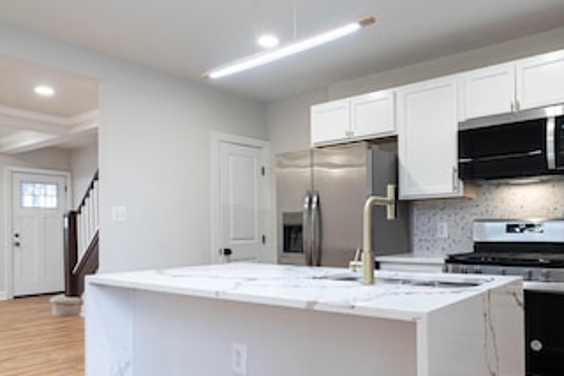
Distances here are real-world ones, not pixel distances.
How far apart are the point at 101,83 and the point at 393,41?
231 cm

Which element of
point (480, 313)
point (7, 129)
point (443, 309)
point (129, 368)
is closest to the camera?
point (443, 309)

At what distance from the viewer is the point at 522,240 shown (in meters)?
3.29

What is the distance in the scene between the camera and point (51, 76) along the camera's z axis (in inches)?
186

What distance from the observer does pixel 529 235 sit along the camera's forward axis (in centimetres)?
326

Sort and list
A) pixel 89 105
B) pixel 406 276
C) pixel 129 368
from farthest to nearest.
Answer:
pixel 89 105 → pixel 129 368 → pixel 406 276

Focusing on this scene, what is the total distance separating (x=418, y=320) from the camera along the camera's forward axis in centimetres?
116

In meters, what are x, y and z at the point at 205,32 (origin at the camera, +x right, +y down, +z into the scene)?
(-0.52, -1.08, 3.60)

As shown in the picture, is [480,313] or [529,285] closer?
[480,313]

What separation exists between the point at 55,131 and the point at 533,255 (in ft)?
19.8

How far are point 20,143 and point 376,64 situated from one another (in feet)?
19.1

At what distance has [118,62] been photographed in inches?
164

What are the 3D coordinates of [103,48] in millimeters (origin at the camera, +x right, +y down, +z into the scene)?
(-1338, -1042, 3942)

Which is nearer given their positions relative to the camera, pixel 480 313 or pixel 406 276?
pixel 480 313

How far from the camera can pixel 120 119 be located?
4150 mm

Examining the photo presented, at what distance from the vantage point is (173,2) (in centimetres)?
317

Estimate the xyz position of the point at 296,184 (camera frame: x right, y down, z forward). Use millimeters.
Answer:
(153, -16, 4224)

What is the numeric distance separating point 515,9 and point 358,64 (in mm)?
1380

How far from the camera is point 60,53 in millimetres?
3813

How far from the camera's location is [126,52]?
158 inches

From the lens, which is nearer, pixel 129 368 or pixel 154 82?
pixel 129 368

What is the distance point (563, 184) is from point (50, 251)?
7.94m

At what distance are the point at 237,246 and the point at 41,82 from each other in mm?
2468
